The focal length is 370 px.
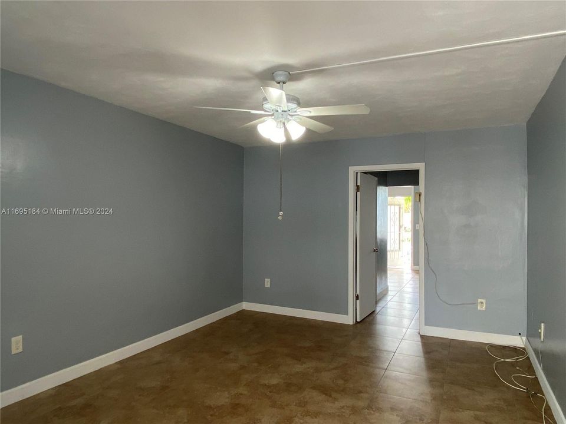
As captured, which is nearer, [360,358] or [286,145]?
[360,358]

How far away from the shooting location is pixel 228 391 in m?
2.96

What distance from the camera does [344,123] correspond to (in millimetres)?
4023

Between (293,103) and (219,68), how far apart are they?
0.57 meters

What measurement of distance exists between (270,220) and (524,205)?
309 cm

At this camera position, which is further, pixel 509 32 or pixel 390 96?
pixel 390 96

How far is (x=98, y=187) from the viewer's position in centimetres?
334

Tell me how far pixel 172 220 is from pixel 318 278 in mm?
2099

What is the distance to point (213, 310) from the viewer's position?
4.83 metres

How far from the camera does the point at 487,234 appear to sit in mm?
4133

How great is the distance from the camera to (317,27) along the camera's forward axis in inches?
78.4

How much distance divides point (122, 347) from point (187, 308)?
36.9 inches

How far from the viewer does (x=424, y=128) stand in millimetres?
4219

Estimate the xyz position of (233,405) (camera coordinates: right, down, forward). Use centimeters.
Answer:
(-37, 143, 274)

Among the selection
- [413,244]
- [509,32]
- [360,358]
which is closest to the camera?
[509,32]

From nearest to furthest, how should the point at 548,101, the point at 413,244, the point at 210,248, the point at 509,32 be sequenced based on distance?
the point at 509,32
the point at 548,101
the point at 210,248
the point at 413,244

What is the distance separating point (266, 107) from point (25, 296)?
228 cm

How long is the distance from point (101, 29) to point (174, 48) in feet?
1.32

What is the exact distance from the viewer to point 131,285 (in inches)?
144

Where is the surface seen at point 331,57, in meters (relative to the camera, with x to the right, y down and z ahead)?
(0.31, -0.98, 2.35)

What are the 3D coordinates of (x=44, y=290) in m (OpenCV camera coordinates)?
(-1.87, 0.61, 2.90)

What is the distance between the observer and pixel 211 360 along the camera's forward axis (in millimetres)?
3574

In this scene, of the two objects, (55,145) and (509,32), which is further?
(55,145)
